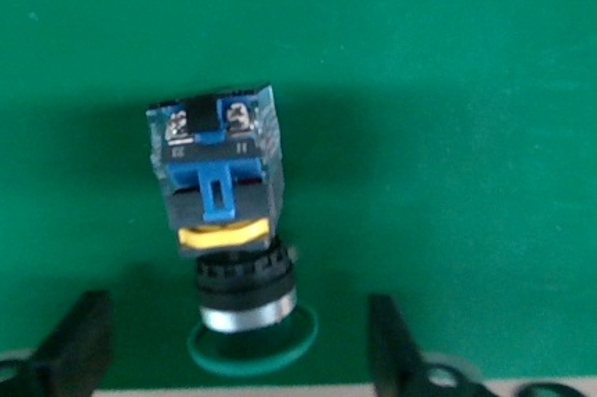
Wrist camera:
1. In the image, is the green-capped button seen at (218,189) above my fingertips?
Yes.
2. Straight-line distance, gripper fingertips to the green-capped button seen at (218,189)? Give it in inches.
2 inches.
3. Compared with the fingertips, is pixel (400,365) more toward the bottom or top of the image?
Bottom.
